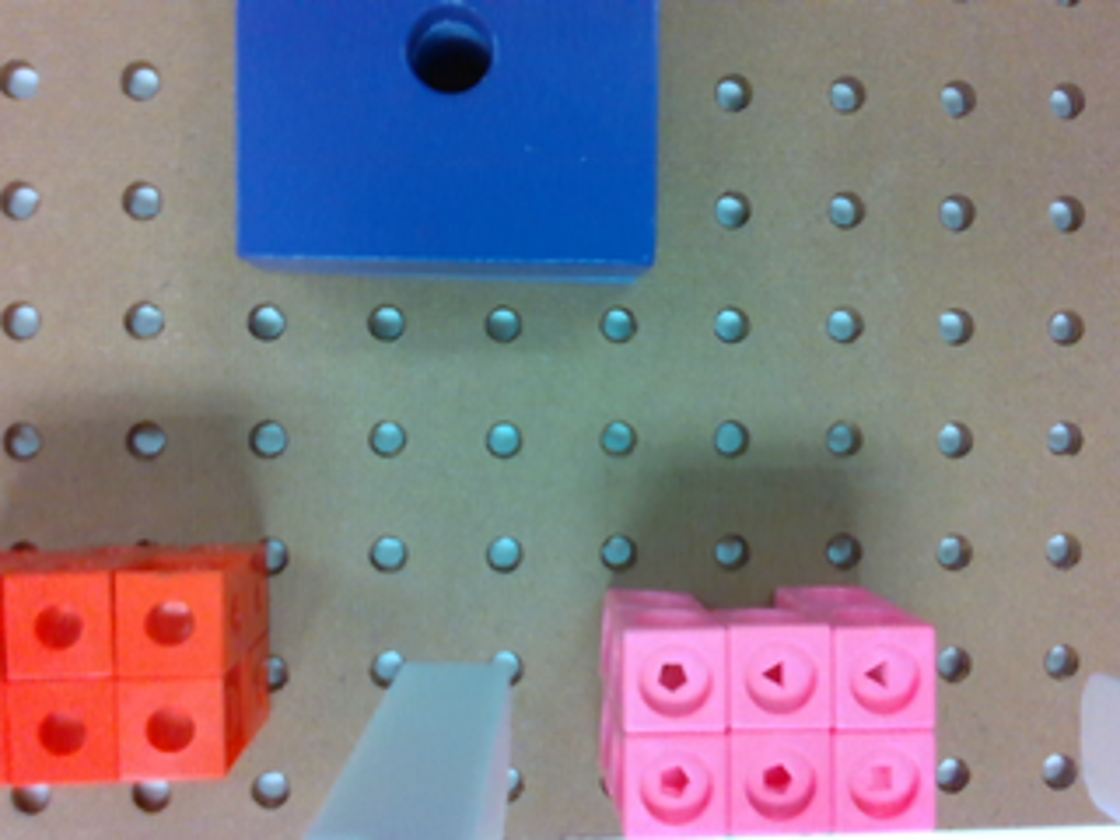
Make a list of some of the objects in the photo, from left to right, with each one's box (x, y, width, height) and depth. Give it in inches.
- red cube block: [4, 567, 112, 112]; 7.7 in
- red cube block: [7, 679, 112, 105]; 7.7 in
- red cube block: [116, 546, 154, 133]; 7.8 in
- red cube block: [119, 665, 129, 115]; 7.8 in
- blue block with hole: [238, 0, 420, 284]; 8.0 in
- red cube block: [238, 637, 32, 105]; 8.7 in
- pink cube block: [598, 588, 106, 88]; 9.0 in
- pink cube block: [598, 704, 22, 94]; 8.9 in
- pink cube block: [606, 606, 122, 126]; 8.1 in
- pink cube block: [612, 732, 116, 104]; 8.2 in
- pink cube block: [718, 609, 115, 119]; 8.0 in
- pink cube block: [728, 732, 105, 104]; 8.2 in
- pink cube block: [774, 584, 118, 36]; 9.0 in
- pink cube block: [830, 606, 108, 126]; 8.0 in
- pink cube block: [833, 732, 105, 101]; 8.2 in

